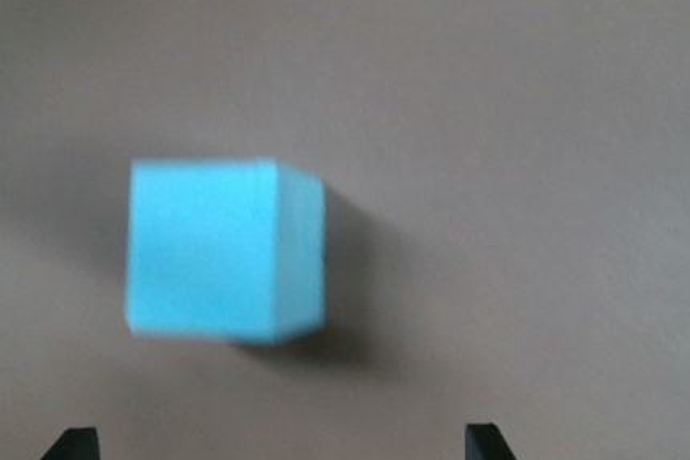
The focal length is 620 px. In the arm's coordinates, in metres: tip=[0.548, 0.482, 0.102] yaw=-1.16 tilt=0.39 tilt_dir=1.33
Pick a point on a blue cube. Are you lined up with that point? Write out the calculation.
Blue cube: pixel (222, 249)
Going straight down, the gripper lands at: (372, 376)
Gap right in the picture ~ -0.039 m
Gap up in the picture ~ 0.053 m
Picture right, in the arm's axes = (cos(yaw), sin(yaw)) = (cos(-1.16), sin(-1.16)) = (0.399, -0.917)
Picture up, in the arm's axes = (-sin(yaw), cos(yaw)) = (0.917, 0.399)
Move = gap right * picture right + gap up * picture up = -0.039 * (0.399, -0.917) + 0.053 * (0.917, 0.399) = (0.033, 0.057) m
Goal = tip + move = (0.548, 0.482) + (0.033, 0.057) = (0.581, 0.539) m
Length of the move = sqrt(0.033**2 + 0.057**2) = 0.066 m
Lined up (within 0.02 m)? 0.066 >= 0.02, so no
